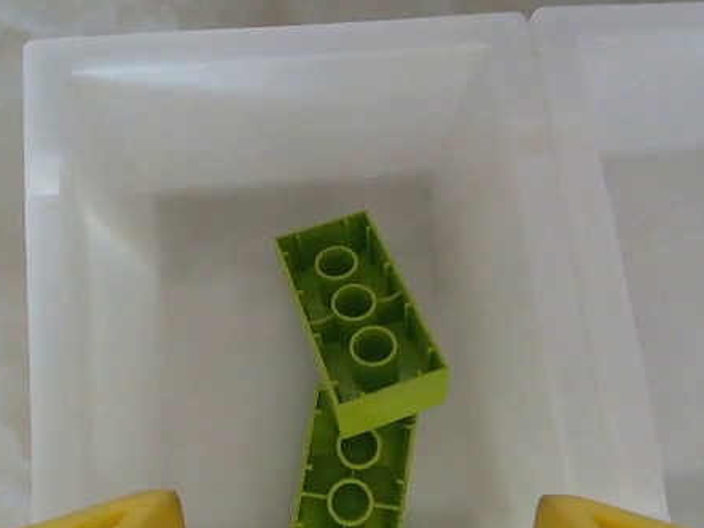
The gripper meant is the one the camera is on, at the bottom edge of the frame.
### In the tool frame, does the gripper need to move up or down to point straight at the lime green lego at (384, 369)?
Down

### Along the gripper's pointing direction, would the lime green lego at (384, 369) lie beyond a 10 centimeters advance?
Nope

